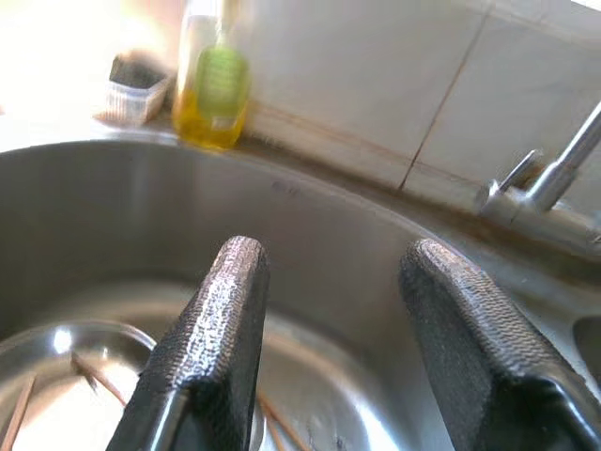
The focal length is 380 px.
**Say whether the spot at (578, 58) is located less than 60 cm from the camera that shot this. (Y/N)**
Y

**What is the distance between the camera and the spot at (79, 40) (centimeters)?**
41.0 cm

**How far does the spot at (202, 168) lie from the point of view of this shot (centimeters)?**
38.3 cm

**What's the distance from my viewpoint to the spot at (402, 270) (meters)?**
0.111 m

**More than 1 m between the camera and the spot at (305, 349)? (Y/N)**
N

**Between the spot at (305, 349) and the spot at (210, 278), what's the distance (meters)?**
0.390 m

